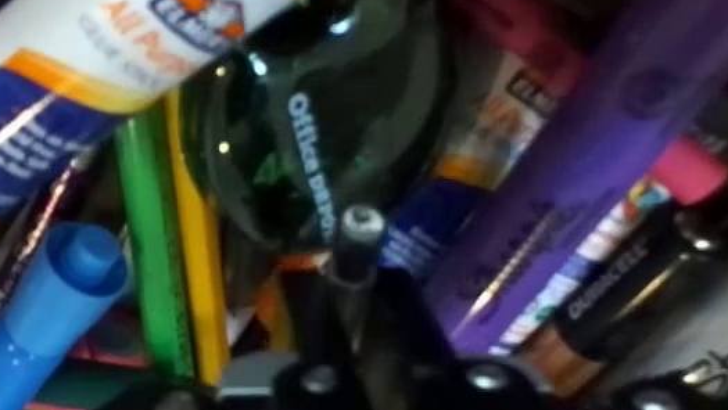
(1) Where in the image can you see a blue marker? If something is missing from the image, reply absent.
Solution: (10, 364)
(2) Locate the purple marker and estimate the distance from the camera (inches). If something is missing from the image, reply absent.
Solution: (619, 125), 6.5 inches
